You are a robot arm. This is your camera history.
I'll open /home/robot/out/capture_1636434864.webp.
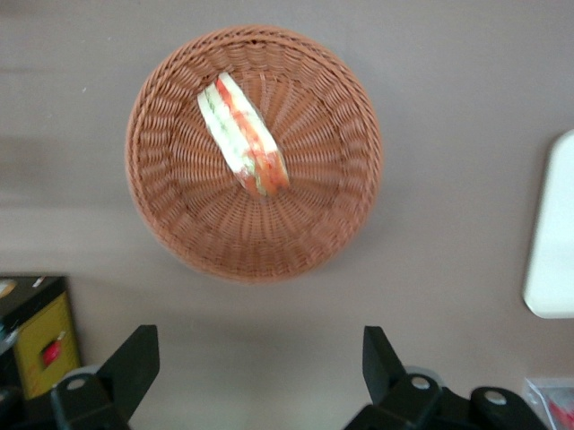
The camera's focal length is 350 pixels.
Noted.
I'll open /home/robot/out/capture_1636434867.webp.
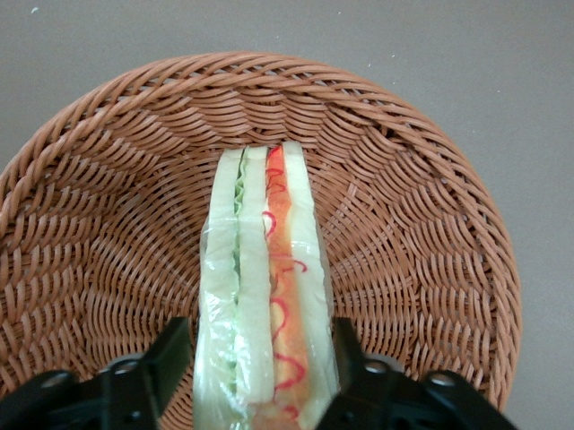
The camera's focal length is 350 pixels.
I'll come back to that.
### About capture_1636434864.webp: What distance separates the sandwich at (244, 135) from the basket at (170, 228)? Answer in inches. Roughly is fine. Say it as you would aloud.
Six inches.

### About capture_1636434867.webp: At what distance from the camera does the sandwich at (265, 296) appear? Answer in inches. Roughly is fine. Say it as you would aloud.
Five inches.

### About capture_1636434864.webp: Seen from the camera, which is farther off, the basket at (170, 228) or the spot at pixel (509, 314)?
The spot at pixel (509, 314).

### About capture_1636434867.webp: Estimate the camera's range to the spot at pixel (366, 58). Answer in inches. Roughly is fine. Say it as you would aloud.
Nine inches.

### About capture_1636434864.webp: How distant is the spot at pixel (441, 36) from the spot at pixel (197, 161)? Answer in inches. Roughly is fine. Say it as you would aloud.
Thirteen inches.

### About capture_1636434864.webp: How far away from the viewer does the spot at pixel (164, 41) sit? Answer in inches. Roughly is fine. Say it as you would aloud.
Sixteen inches.

